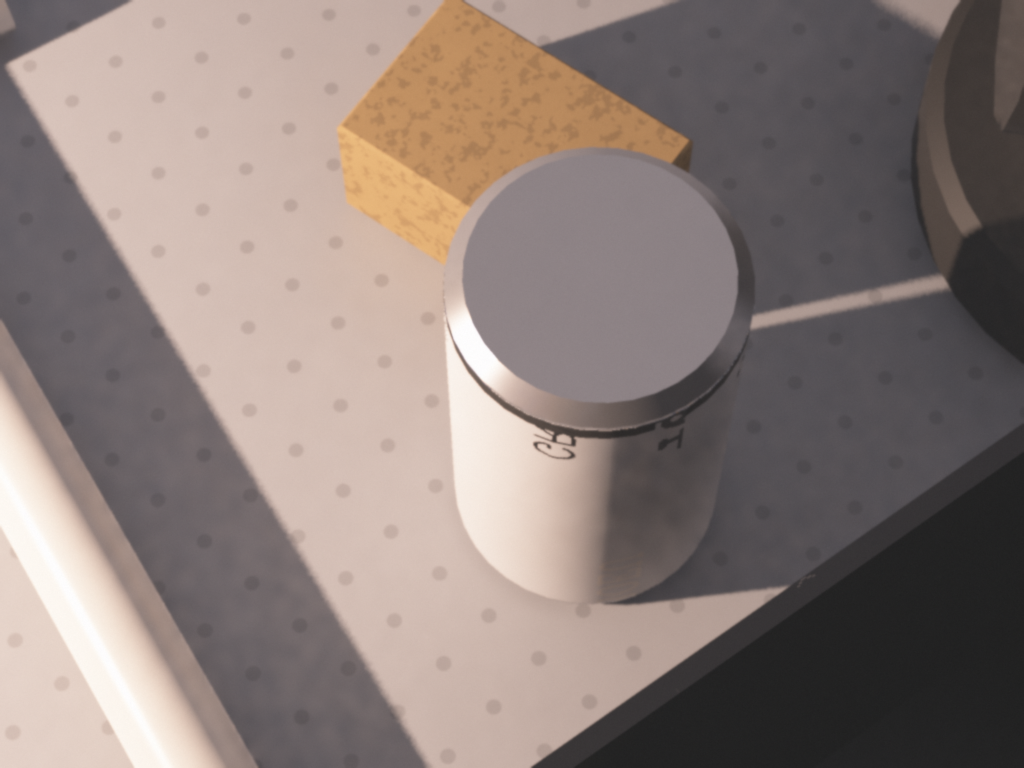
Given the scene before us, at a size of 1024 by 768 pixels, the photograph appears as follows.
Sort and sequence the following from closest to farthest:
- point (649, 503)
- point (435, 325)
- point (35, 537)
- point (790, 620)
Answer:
point (790, 620)
point (649, 503)
point (35, 537)
point (435, 325)

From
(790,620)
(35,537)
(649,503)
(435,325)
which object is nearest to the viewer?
(790,620)

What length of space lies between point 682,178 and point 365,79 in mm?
173

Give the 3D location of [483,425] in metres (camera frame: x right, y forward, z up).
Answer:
(-0.006, 0.545, -0.009)

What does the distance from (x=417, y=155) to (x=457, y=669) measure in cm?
12.8

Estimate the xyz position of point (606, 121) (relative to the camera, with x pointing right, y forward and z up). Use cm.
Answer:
(2.4, 63.3, 6.6)

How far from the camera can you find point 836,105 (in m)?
0.683

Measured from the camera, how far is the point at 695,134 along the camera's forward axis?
680 millimetres

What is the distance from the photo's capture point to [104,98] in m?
0.685

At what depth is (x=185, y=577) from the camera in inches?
24.79

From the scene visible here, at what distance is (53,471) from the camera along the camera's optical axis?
2.017 feet

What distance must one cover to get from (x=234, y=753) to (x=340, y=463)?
0.286 ft

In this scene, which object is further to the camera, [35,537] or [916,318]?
[916,318]

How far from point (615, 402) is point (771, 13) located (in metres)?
0.214

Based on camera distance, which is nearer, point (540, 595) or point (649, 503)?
point (649, 503)

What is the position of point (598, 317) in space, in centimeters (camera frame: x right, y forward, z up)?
(1.8, 52.4, 1.4)

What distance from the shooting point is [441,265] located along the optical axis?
66.4 centimetres

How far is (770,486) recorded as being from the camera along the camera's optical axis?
2.097 ft

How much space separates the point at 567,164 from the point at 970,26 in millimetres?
164

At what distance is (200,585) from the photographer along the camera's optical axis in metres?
0.629

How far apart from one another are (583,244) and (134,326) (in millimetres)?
171

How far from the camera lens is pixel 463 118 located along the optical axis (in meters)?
0.634

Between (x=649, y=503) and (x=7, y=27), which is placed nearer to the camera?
(x=649, y=503)
